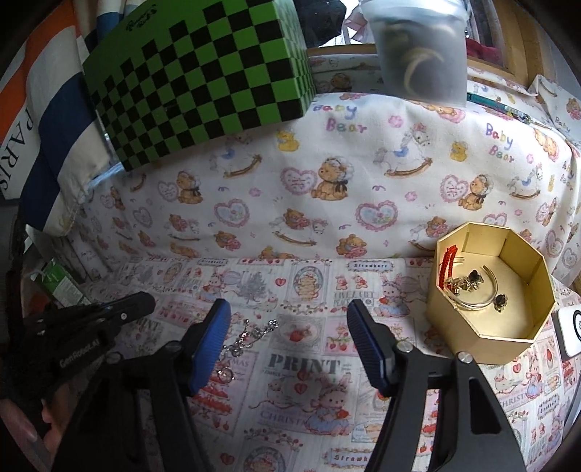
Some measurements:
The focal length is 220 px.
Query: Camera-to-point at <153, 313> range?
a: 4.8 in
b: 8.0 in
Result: b
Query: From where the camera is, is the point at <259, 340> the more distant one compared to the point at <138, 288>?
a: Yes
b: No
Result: b
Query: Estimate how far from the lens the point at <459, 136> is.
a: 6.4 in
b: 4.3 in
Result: b
